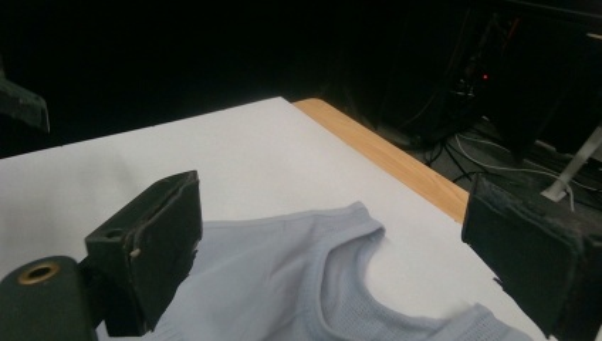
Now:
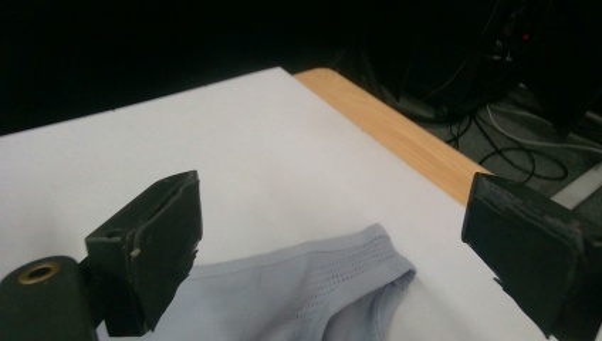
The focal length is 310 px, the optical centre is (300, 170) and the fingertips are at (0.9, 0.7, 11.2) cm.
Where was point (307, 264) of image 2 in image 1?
[311, 222]
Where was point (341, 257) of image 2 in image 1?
[335, 220]
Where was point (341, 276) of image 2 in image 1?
[335, 229]
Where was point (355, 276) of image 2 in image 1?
[345, 230]
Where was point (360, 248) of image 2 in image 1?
[348, 215]
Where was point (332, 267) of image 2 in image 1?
[330, 224]
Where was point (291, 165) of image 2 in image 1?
[295, 167]
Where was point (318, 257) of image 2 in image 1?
[320, 218]
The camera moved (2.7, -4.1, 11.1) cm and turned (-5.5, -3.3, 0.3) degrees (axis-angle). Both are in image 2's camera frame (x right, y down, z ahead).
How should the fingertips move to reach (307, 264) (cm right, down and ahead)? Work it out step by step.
Match in image 1: (311, 222)
Lens distortion: small
Without the rotation = (311, 222) rotated by (5.5, 3.3, -0.3) degrees = (329, 192)
Shift in y = 192 - 264 = -72 px
Pixels from centre = 192 - 170 = 22 px
Depth = (focal length * move down - pixels from centre * move ahead) / shift = (310 * (-4.1) - 22 * 11.1) / (-72) = (-1271 - 244.2) / (-72) = -1515.2 / (-72) = 21.0 cm
Right of the camera = (x - centre x) * depth / focal length = (307 - 300) * 21.0 / 310 = 0.5 cm
Down from the camera = (y - centre y) * depth / focal length = (264 - 170) * 21.0 / 310 = 6.4 cm
From the fingertips = (right, down, depth) - fingertips = (0.5, 6.4, 21.0) - (0.9, 0.7, 11.2) = (-0.4, 5.7, 9.8) cm
Would the fingertips close on that exact spot? no
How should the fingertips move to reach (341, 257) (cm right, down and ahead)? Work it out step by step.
Match in image 1: (335, 220)
Lens distortion: small
Without the rotation = (335, 220) rotated by (5.5, 3.3, -0.3) degrees = (353, 190)
Shift in y = 190 - 257 = -67 px
Pixels from centre = 190 - 170 = 20 px
Depth = (focal length * move down - pixels from centre * move ahead) / shift = (310 * (-4.1) - 20 * 11.1) / (-67) = (-1271 - 222) / (-67) = -1493 / (-67) = 22.3 cm
Right of the camera = (x - centre x) * depth / focal length = (341 - 300) * 22.3 / 310 = 2.9 cm
Down from the camera = (y - centre y) * depth / focal length = (257 - 170) * 22.3 / 310 = 6.3 cm
From the fingertips = (right, down, depth) - fingertips = (2.9, 6.3, 22.3) - (0.9, 0.7, 11.2) = (2.0, 5.6, 11.1) cm
Would the fingertips close on that exact spot? no
